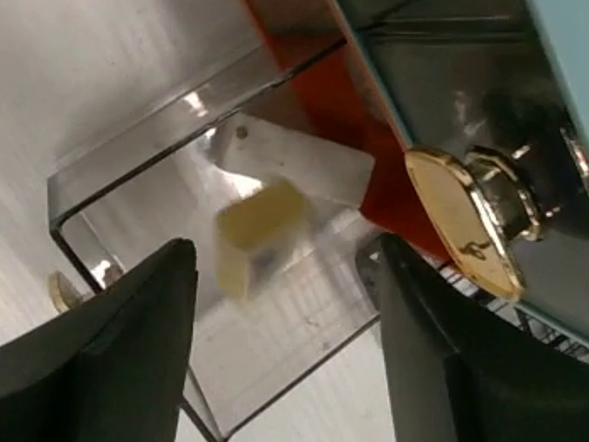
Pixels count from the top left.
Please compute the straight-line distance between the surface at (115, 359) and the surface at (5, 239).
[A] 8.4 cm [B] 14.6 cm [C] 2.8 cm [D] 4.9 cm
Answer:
B
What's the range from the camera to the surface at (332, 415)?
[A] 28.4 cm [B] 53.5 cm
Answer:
A
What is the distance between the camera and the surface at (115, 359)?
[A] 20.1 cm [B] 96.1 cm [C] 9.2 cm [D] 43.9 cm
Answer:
C
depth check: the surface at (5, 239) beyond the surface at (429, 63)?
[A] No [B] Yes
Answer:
B
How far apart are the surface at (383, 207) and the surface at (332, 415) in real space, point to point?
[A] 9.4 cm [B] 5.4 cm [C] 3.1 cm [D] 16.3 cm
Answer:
A
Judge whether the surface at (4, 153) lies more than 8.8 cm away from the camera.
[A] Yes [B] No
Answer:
A
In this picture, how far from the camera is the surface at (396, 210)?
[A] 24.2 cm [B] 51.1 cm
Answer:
A
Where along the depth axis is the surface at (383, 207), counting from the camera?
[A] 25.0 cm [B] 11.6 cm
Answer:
A
